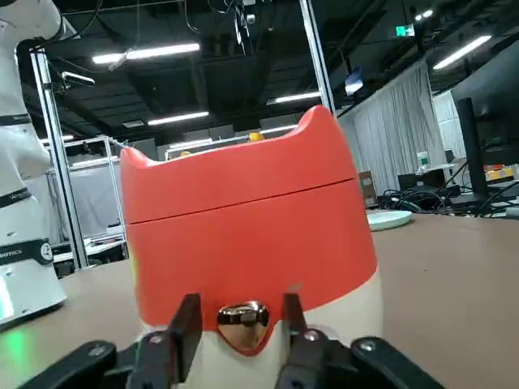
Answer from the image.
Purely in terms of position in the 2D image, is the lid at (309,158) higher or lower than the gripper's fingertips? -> In the 2D image, the lid at (309,158) appears higher than the gripper's fingertips.
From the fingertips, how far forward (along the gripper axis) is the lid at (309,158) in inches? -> Looks like 0.8 in.
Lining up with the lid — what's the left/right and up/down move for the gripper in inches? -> 1.4 in to the right and 2.9 in up in the gripper frame.
